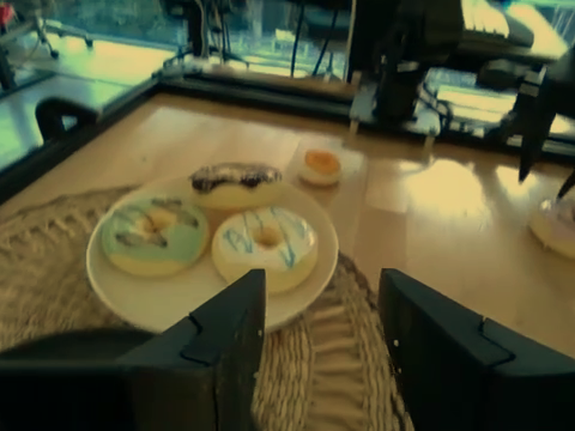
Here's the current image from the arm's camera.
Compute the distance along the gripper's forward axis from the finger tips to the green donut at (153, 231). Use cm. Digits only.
18.9
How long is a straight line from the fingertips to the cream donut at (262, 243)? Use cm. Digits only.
19.1
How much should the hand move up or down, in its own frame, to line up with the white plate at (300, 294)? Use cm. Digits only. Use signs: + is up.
-9.3
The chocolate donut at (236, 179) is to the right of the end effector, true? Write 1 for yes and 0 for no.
0
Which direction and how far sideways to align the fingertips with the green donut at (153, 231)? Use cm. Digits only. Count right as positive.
-12.0
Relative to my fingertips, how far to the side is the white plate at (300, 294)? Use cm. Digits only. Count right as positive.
-0.4
